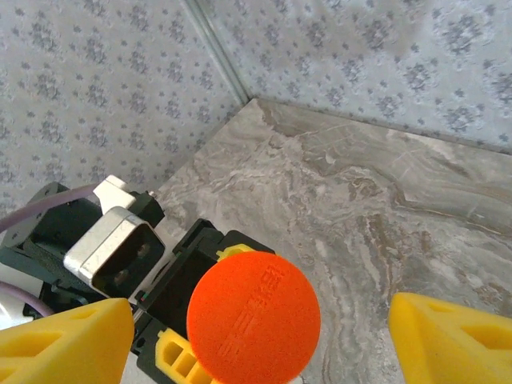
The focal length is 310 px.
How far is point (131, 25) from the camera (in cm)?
64.6
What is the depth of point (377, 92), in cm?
53.0
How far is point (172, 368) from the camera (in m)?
0.17
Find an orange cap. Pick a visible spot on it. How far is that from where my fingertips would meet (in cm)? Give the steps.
Where the fingertips would meet: at (260, 310), depth ≈ 9.3 cm
Orange cap: at (253, 316), depth ≈ 11.3 cm
Forward = object depth - fingertip depth = 11.3 - 9.3 = 2.0 cm
Right of the fingertips ≈ -0.2 cm
Down from the fingertips ≈ 1.0 cm
Distance = sqrt(forward^2 + right^2 + down^2) = sqrt(2.0^2 + (-0.2)^2 + 1.0^2) = 2.2 cm
